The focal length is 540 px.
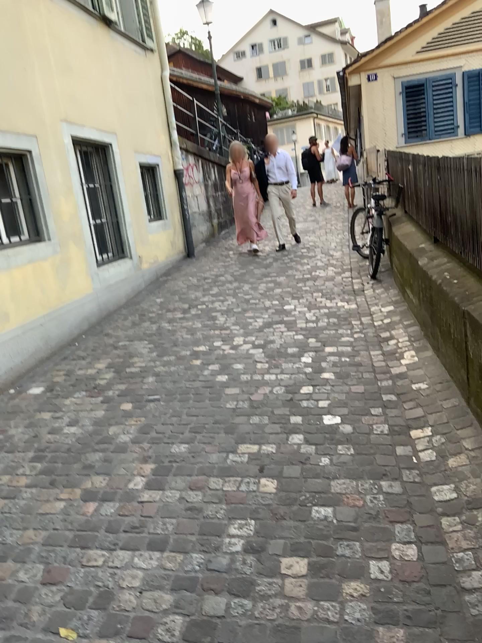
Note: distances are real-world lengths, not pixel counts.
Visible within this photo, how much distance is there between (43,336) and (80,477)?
79.7 inches

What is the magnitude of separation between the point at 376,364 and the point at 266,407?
0.89m

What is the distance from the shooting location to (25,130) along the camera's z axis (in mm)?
4879

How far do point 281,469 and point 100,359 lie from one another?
221cm

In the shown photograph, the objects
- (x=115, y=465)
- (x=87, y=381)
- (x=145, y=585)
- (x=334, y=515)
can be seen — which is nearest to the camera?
(x=145, y=585)

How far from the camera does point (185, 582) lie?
195 cm

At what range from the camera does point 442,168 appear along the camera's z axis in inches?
132

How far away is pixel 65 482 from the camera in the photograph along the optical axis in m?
2.65

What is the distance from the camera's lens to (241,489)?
97.1 inches

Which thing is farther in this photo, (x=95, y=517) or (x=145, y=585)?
(x=95, y=517)

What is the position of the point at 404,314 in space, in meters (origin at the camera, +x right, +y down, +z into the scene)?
(1.37, -0.05, 4.52)

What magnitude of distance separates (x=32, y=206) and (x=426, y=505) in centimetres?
413

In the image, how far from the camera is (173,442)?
2934mm

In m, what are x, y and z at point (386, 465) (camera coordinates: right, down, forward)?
(0.68, 0.68, 2.52)

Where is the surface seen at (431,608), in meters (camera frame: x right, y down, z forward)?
(0.62, 0.94, 1.76)

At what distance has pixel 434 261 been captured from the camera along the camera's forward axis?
3.55 meters

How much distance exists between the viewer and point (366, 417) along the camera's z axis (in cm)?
298

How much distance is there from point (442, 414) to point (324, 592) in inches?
52.3

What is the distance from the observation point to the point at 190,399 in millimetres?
3430

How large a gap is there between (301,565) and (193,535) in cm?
47

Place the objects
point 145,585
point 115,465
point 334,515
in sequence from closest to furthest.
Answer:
1. point 145,585
2. point 334,515
3. point 115,465

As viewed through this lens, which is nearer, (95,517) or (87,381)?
(95,517)
